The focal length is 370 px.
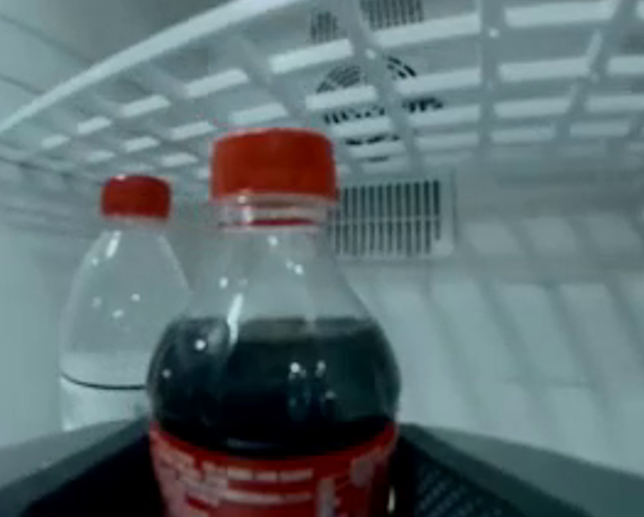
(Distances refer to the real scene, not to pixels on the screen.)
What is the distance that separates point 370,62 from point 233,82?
4.6 cm

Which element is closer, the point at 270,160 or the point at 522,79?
the point at 270,160

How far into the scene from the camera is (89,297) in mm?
134

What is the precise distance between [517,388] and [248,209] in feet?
0.665

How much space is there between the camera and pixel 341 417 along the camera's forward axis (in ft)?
0.214

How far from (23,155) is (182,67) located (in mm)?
183

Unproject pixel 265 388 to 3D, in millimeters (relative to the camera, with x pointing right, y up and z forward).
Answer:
(-10, -23, 62)

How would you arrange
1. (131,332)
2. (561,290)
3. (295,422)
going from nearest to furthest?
(295,422)
(131,332)
(561,290)

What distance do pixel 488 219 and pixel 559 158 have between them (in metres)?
0.056

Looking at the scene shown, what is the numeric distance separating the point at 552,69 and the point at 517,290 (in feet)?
0.445

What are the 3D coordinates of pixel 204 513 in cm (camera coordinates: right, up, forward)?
(-2.2, -5.1, 6.3)

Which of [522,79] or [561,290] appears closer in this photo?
[522,79]

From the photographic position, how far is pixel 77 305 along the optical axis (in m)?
0.135

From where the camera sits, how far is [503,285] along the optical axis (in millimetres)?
210

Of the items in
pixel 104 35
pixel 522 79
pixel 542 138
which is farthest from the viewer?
pixel 104 35

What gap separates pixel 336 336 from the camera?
0.231 ft

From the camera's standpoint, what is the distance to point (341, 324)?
2.86 inches

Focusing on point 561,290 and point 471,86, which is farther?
point 561,290

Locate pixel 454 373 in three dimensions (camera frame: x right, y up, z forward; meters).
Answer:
(0.081, -0.070, 0.217)

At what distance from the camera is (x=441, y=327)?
0.222 metres

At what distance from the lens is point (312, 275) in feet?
0.248

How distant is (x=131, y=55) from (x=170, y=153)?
91mm

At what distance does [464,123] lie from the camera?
14.6cm
